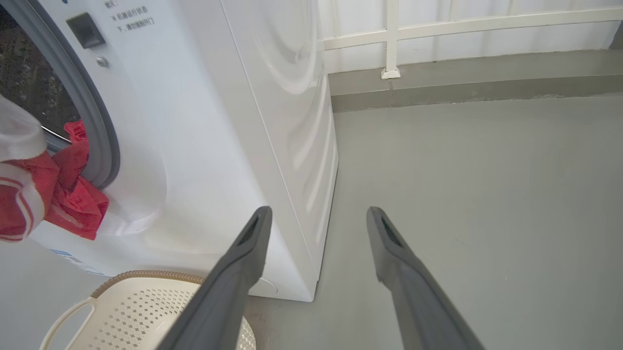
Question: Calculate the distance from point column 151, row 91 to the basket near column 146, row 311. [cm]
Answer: Approximately 48.8 centimeters

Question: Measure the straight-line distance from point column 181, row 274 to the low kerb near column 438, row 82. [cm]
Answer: Approximately 104.6 centimeters

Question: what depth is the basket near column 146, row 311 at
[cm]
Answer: Approximately 48.0 centimeters

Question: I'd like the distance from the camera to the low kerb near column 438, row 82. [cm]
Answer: Approximately 91.1 centimeters

